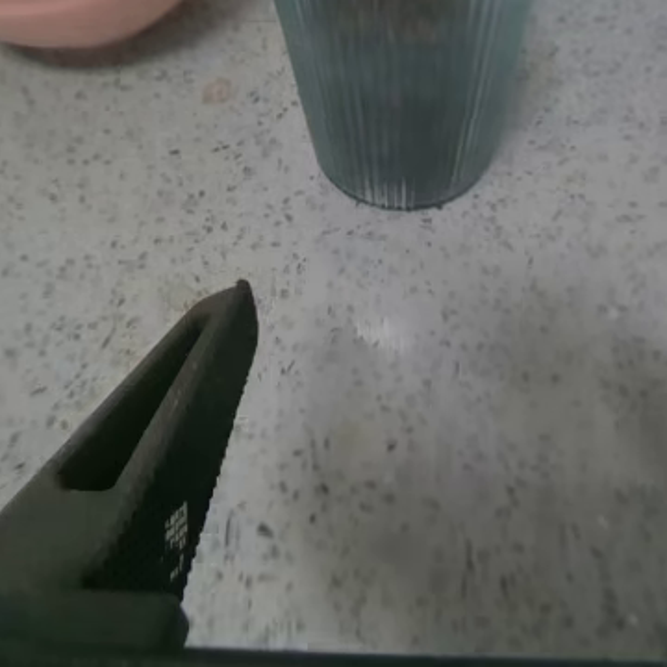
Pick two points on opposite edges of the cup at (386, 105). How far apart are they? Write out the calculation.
Real size ≈ 7.0 cm
Edges: (302, 105), (506, 105)
Size in the image = 506 - 302 = 204 px
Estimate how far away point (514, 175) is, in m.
0.236
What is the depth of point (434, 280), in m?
0.211
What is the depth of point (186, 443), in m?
0.088
